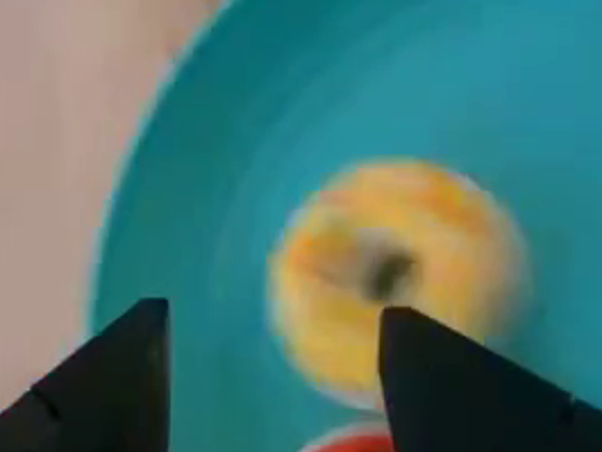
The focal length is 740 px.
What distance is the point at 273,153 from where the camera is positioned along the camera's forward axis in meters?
0.178

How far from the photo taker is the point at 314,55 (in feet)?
0.588

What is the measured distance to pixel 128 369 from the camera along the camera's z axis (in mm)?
79

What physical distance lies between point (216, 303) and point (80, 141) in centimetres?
6.8

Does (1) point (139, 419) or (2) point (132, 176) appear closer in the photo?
(1) point (139, 419)

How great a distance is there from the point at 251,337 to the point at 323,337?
2.3 centimetres

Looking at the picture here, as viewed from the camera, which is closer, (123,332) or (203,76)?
(123,332)

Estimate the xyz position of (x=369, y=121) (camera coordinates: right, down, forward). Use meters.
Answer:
(0.015, -0.024, 0.174)

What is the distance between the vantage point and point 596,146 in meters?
0.158

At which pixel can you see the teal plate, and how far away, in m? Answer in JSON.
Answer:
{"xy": [235, 132], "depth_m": 0.177}

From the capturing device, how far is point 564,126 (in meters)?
0.161

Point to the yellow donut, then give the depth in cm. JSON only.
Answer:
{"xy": [394, 273], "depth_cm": 15.3}

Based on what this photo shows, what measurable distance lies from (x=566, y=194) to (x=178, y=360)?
92mm

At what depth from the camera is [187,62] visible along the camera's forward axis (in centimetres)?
17.0

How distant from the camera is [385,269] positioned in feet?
0.505

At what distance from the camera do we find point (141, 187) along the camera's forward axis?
169mm

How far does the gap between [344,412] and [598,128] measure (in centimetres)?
7.9

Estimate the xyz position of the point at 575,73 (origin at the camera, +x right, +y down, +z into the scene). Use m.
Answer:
(0.058, -0.033, 0.163)

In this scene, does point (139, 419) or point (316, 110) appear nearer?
point (139, 419)
